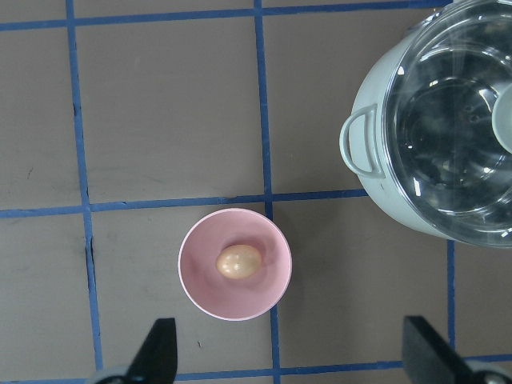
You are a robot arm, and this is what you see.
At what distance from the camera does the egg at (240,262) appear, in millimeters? 471 mm
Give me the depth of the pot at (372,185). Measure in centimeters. 41.0 cm
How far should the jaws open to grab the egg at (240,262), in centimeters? 5.6 cm
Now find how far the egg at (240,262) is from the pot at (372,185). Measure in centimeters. 18.9 cm
